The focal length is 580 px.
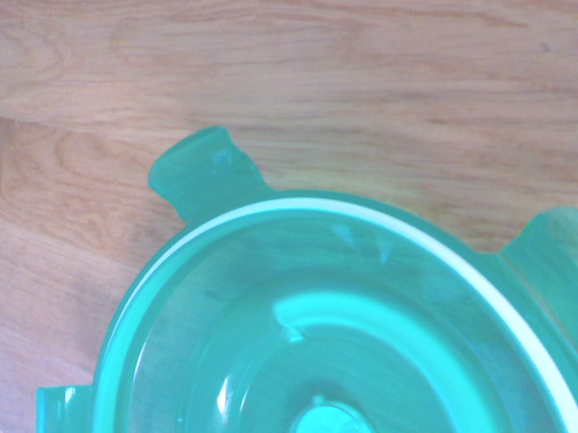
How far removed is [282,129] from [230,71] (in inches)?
1.26

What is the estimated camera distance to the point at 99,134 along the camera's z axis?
0.820 feet

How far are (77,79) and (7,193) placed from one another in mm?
71

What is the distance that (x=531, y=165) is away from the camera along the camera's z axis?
0.159 m

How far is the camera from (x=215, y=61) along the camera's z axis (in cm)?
21.6

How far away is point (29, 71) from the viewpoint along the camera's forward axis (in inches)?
10.87

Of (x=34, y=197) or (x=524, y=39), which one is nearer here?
(x=524, y=39)

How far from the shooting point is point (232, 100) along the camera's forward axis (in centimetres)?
21.2

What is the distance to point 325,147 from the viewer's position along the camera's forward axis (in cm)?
19.2

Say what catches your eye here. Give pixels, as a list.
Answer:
- lid [342,337]

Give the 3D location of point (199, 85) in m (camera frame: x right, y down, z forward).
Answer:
(-0.034, -0.050, 0.220)

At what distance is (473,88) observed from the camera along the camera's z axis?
16.6 centimetres

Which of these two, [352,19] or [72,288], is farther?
[72,288]

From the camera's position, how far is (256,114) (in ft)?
0.678

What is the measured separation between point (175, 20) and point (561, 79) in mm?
142

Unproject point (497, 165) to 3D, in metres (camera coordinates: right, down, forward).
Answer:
(0.058, -0.014, 0.163)
